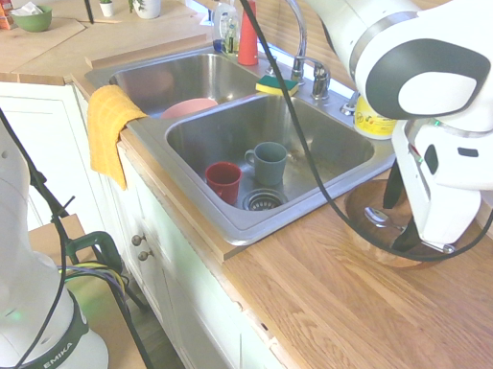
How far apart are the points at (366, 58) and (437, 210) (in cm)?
17.8
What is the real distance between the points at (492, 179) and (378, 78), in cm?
16.2
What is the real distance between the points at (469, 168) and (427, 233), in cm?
8.4
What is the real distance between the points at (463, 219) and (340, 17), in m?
0.25
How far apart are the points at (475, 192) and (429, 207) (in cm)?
4.8
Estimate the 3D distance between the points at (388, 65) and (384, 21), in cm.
5.2
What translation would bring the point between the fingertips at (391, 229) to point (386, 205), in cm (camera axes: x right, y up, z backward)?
0.0, 3.3, -2.4
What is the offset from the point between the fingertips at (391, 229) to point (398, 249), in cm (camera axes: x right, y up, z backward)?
-1.1, -1.8, 5.1
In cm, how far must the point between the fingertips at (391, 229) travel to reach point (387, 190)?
5.9
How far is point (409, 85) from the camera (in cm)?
33.4
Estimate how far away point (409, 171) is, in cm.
49.0
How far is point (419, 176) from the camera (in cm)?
45.7
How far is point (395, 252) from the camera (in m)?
0.52
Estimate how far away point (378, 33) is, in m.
0.35
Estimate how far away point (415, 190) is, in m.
0.46
